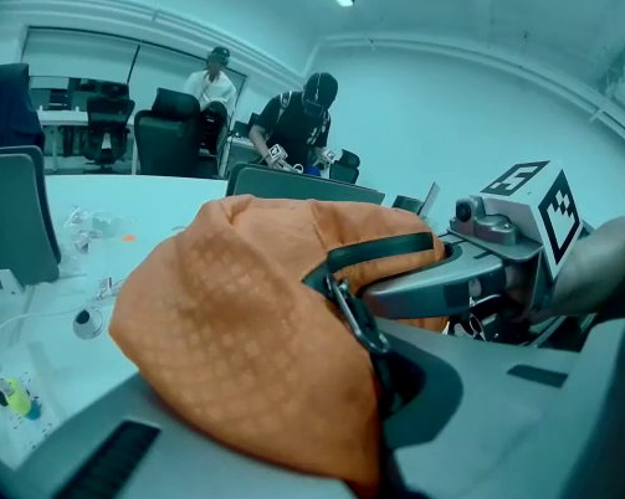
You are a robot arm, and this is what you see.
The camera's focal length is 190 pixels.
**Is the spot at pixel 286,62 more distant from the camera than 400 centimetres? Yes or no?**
No.

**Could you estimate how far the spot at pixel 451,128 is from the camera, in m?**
1.498 metres.

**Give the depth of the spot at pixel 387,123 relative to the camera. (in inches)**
76.0 inches.

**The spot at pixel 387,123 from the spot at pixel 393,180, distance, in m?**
0.773 metres.

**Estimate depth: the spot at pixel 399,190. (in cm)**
202.3 centimetres.

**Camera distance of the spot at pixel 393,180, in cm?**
204.5 centimetres.

